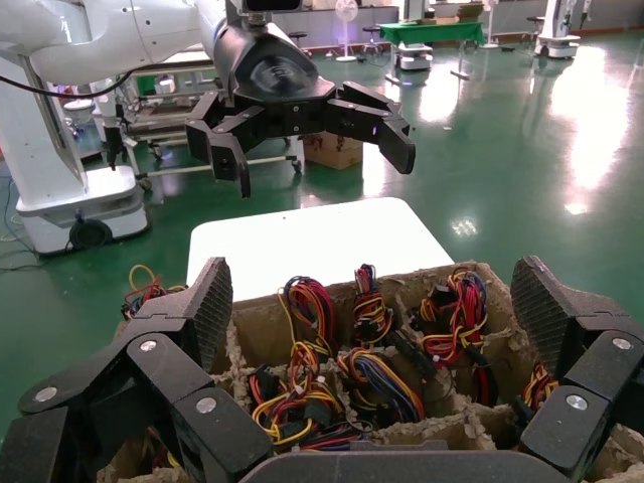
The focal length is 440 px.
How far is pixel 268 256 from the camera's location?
101.5 centimetres

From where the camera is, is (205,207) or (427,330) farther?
(205,207)

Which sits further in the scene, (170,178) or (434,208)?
(170,178)

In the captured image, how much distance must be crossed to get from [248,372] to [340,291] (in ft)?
0.422

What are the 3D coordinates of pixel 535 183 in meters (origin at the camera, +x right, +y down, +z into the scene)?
(1.470, -0.397, 2.941)

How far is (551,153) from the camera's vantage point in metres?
3.368

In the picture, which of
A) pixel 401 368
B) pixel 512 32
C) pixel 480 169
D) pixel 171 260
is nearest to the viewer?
pixel 401 368

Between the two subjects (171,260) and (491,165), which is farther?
(491,165)

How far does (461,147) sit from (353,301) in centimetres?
334.5

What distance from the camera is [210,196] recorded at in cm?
295.5

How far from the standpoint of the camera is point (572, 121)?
156.30 inches

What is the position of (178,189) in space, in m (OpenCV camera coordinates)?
(-0.983, -0.356, 3.071)

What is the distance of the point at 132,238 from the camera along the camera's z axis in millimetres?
2540

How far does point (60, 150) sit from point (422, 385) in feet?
7.536

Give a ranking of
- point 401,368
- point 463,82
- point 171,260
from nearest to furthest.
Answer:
1. point 401,368
2. point 171,260
3. point 463,82

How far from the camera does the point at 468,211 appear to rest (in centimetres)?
266.5

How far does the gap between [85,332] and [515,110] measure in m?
4.158

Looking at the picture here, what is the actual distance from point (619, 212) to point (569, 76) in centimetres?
356.7

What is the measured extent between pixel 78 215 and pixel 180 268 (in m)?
0.595

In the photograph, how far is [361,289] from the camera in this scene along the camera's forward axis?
44.6 centimetres

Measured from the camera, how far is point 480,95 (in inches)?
188.65

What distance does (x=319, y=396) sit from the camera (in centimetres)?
33.5

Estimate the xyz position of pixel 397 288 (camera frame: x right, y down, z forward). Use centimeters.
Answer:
(8.4, 5.2, 48.2)
